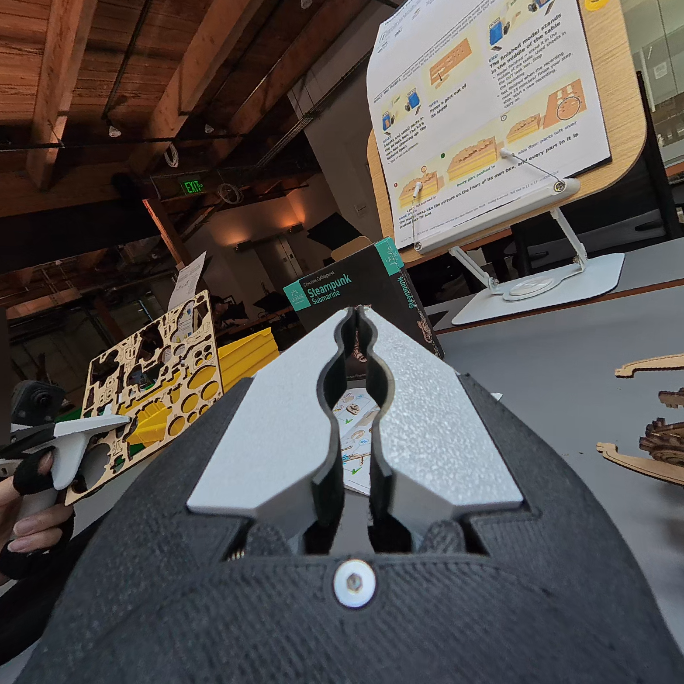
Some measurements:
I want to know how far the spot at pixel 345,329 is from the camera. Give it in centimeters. Estimated at 12.1 cm.
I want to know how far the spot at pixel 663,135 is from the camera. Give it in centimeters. Estimated at 288.3 cm.
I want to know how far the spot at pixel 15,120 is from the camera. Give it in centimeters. Estimated at 360.7 cm.
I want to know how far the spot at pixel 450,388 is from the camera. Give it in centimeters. Estimated at 9.0 cm.
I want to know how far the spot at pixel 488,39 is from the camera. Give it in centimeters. Estimated at 41.1 cm.
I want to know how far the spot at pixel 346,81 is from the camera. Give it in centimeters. Estimated at 467.1 cm.
